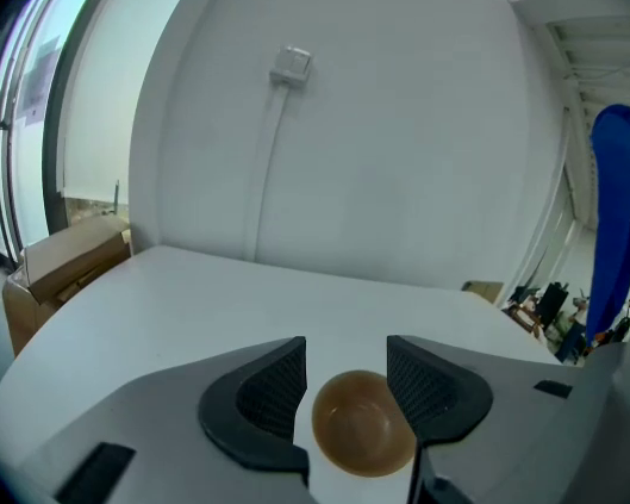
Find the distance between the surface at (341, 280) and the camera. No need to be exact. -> 19 inches
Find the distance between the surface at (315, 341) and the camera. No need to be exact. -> 12 inches
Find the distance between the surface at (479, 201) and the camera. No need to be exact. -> 22 inches
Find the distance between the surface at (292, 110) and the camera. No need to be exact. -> 15 inches
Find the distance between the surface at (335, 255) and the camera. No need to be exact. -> 22 inches
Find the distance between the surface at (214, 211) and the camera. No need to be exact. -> 17 inches
